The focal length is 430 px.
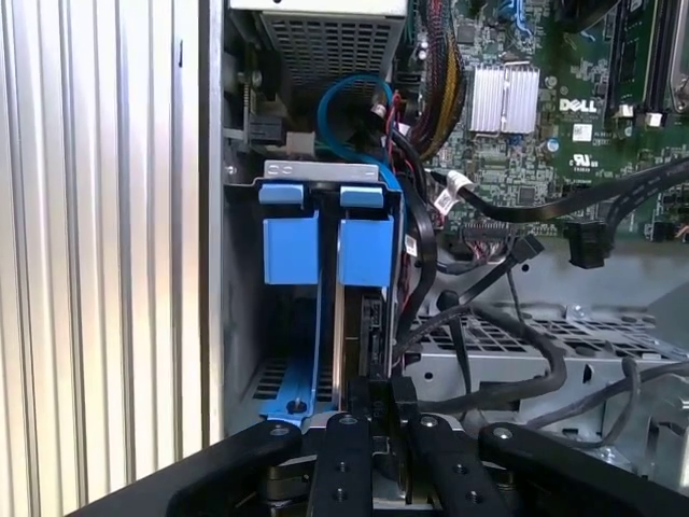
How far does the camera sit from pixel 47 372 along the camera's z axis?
0.331m

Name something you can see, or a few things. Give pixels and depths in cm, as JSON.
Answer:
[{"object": "disk", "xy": [339, 324], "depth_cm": 18.0}]

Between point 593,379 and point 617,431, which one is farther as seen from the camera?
point 593,379

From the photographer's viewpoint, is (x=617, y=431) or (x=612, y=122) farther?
(x=612, y=122)

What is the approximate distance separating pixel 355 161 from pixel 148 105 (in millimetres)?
183

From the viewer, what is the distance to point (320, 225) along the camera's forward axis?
172 millimetres

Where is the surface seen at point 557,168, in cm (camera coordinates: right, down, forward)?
(15.0, -6.7, 29.9)

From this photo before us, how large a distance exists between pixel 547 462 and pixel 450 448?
20 mm

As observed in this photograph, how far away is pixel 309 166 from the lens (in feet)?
0.540

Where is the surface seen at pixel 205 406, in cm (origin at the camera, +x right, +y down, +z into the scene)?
(-11.4, 11.6, 34.4)

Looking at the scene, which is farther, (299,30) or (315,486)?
(299,30)

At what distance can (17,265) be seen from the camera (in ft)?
1.053

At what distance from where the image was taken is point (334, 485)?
0.081 meters

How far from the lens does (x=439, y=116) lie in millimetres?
227

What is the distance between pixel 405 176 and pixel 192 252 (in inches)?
7.14

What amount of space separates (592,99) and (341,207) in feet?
0.748

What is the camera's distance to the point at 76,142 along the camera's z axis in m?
0.310

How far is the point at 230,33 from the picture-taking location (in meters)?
0.156
